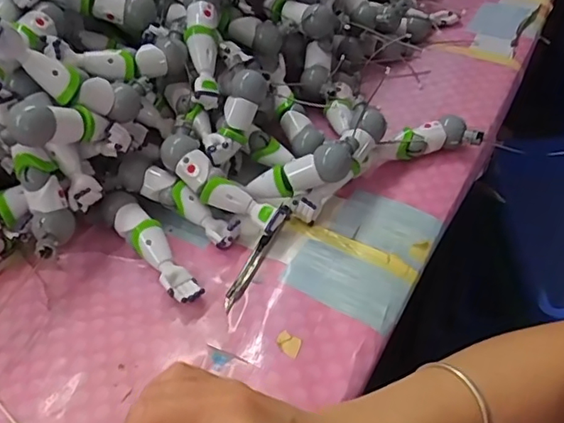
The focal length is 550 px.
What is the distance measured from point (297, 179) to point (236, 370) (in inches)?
7.20

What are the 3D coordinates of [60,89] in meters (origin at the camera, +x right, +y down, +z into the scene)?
(-0.189, -0.105, 0.466)

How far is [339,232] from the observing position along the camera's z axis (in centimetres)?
52.3

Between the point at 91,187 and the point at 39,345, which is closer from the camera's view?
the point at 39,345

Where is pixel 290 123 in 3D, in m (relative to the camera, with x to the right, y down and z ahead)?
(0.009, -0.098, 0.604)

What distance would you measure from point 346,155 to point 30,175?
11.02 inches

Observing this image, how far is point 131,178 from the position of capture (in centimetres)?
53.4

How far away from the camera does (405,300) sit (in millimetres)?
475

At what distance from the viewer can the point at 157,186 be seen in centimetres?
53.1

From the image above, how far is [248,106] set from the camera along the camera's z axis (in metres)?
0.55

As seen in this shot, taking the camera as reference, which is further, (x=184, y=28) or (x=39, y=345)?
(x=184, y=28)

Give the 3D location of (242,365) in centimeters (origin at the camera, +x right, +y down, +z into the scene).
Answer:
(-3.1, 12.1, 42.7)

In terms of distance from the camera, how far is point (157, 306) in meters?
0.47

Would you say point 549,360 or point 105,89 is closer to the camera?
point 549,360

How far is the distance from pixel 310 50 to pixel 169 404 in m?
0.48

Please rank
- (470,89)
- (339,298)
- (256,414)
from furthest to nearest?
(470,89) → (339,298) → (256,414)

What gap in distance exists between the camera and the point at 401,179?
0.57 meters

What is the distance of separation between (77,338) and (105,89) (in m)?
0.22

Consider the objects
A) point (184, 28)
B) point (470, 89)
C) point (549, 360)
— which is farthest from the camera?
point (470, 89)

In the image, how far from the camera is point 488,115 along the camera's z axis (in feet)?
2.12

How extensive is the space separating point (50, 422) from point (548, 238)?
97.5 cm

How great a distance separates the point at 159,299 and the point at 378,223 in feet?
0.72

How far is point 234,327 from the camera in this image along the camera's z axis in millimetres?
453
